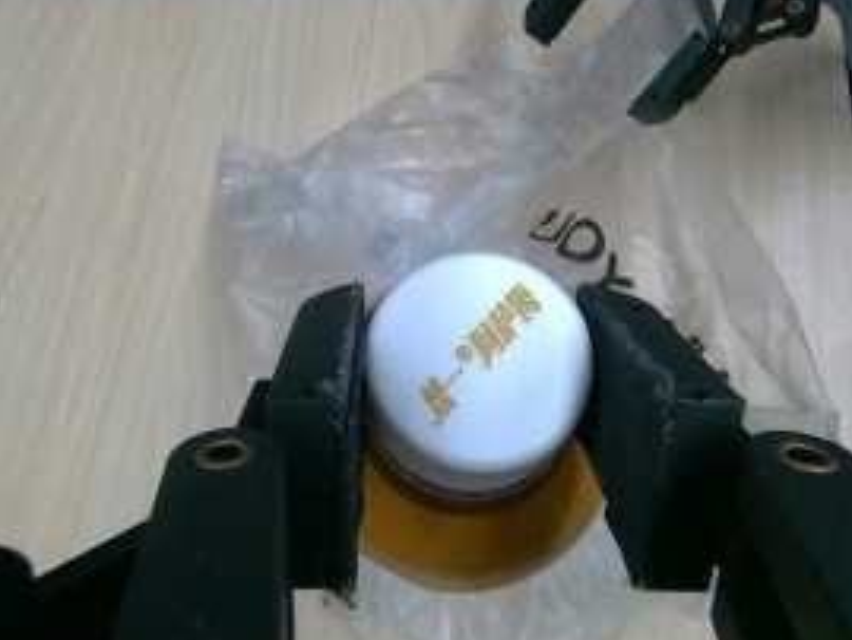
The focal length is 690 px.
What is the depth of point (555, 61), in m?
0.41
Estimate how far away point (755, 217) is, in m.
0.38
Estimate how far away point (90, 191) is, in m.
0.43
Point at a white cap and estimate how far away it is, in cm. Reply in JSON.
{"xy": [479, 365], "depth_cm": 8.9}
